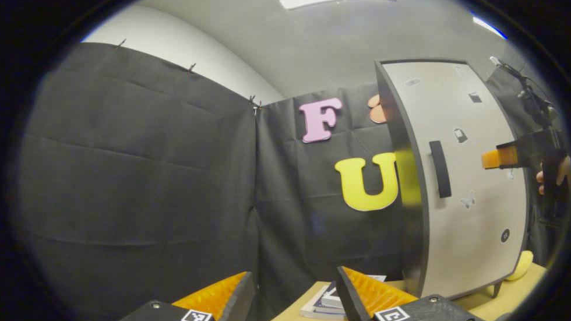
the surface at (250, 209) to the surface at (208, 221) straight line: 35.5 centimeters
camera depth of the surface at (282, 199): 114.7 centimeters
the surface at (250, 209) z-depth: 113.6 centimeters
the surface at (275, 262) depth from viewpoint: 102.8 centimeters
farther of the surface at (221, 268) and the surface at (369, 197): the surface at (369, 197)
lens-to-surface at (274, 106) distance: 143.5 centimeters
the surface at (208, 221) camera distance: 82.2 centimeters
